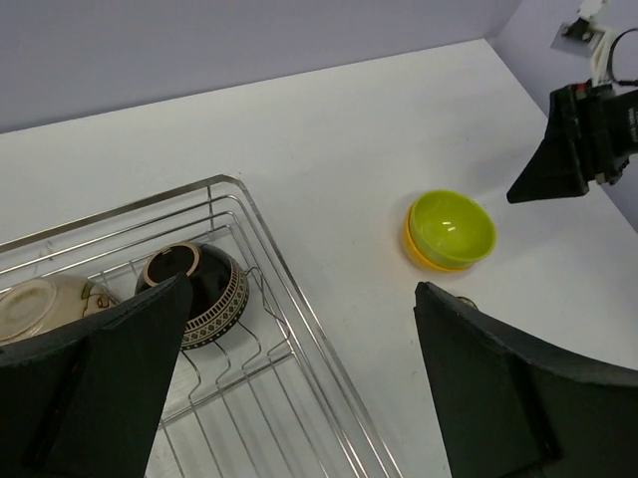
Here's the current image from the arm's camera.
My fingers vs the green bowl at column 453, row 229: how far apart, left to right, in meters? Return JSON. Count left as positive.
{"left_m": -0.187}
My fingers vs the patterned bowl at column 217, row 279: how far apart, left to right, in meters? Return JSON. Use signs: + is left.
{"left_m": 0.087}
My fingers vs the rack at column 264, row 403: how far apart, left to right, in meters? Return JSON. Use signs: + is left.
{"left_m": 0.053}
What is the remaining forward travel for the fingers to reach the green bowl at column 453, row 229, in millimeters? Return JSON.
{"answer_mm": 272}
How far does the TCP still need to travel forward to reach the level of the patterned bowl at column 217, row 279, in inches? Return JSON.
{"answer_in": 4.7}
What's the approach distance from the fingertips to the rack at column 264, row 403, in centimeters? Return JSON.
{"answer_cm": 5.2}
